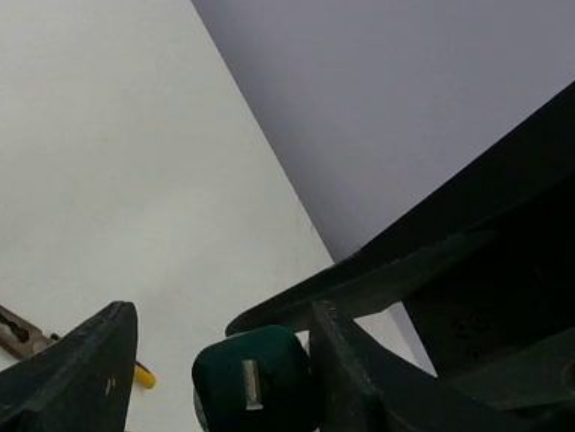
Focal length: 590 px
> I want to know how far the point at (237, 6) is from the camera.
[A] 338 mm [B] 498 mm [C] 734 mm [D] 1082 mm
[C]
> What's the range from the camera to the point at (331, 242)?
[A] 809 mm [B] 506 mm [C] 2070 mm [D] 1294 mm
[A]
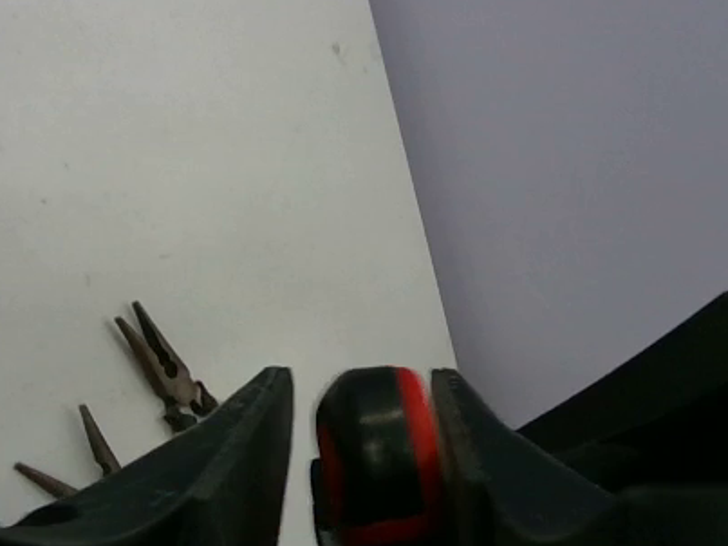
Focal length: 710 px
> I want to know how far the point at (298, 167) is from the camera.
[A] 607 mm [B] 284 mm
[A]
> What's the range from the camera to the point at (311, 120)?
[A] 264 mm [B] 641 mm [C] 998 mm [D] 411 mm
[B]
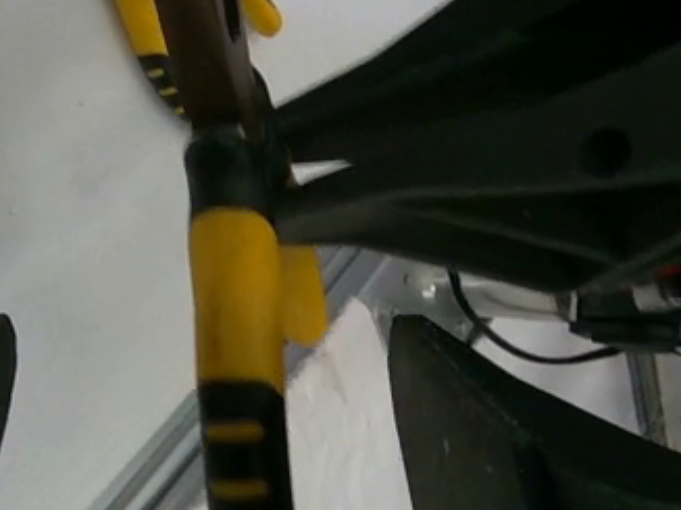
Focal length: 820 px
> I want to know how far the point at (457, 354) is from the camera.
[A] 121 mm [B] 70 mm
[A]
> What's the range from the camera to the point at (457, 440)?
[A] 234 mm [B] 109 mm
[B]
